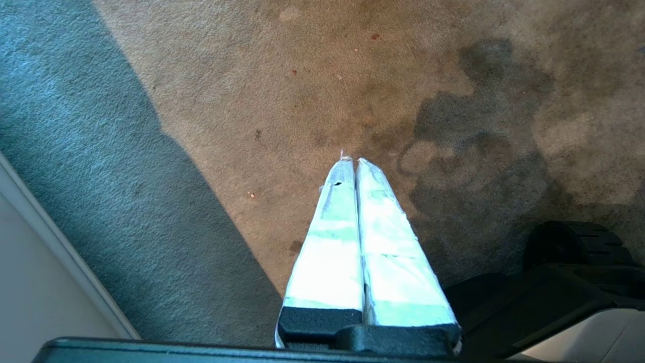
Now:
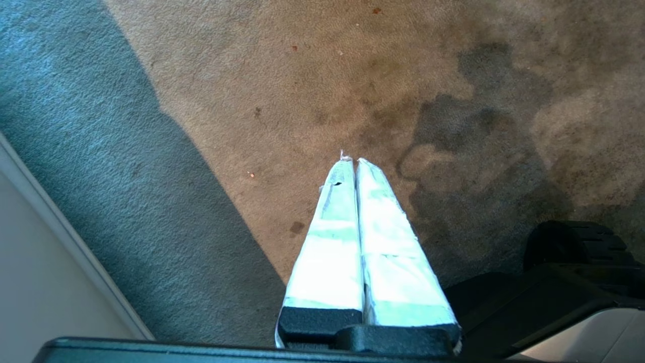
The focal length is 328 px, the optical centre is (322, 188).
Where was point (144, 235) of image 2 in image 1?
[145, 253]
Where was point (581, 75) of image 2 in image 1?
[575, 100]
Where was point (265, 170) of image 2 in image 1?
[265, 190]
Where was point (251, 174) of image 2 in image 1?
[251, 194]
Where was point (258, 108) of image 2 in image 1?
[258, 130]
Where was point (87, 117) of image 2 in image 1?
[90, 138]
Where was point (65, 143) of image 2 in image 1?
[68, 163]
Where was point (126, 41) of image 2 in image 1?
[128, 65]
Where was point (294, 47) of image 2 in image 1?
[294, 71]
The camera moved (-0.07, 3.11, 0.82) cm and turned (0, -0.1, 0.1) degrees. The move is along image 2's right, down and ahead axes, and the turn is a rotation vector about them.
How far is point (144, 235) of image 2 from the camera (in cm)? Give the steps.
Same point in image 1: (145, 253)
Lens distortion: small
Corrected for the turn = (145, 253) rotated by (0, 0.1, -0.1) degrees = (146, 253)
Parallax in y = 253 - 235 = 18 px
Pixels from centre = 253 - 188 = 65 px
Depth = (focal length * move down - pixels from centre * move ahead) / parallax = (328 * 3.11 - 65 * 0.82) / 18 = (1020.08 - 53.3) / 18 = 966.78 / 18 = 53.7 cm
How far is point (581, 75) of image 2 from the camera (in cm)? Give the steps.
Same point in image 1: (575, 100)
Lens distortion: small
Corrected for the turn = (575, 100) rotated by (0, 0.1, -0.1) degrees = (576, 99)
Parallax in y = 99 - 75 = 24 px
Pixels from centre = 99 - 188 = -89 px
Depth = (focal length * move down - pixels from centre * move ahead) / parallax = (328 * 3.11 - (-89) * 0.82) / 24 = (1020.08 - (-72.98)) / 24 = 1093.06 / 24 = 45.5 cm
